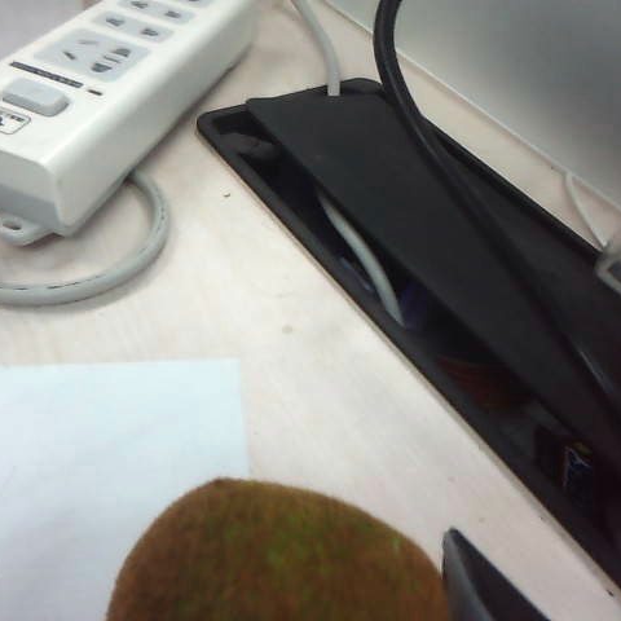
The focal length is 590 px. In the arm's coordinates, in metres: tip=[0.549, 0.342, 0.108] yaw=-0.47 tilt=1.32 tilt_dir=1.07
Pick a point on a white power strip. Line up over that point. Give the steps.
White power strip: pixel (52, 126)
Where the gripper would land: (209, 567)
Gap right in the picture ≈ -0.066 m
Gap up in the picture ≈ 0.143 m
Picture right, in the arm's axes = (cos(yaw), sin(yaw)) = (cos(-0.47), sin(-0.47)) = (0.892, -0.453)
Picture up, in the arm's axes = (-sin(yaw), cos(yaw)) = (0.453, 0.892)
Move = gap right × picture right + gap up × picture up = -0.066 × (0.892, -0.453) + 0.143 × (0.453, 0.892) = (0.006, 0.157) m
New position = tip + move = (0.549, 0.342) + (0.006, 0.157) = (0.555, 0.499) m
Distance to move = √(0.006² + 0.157²) = 0.157 m
Lined up already (within 0.02 m)? 0.157 ≥ 0.02, so no
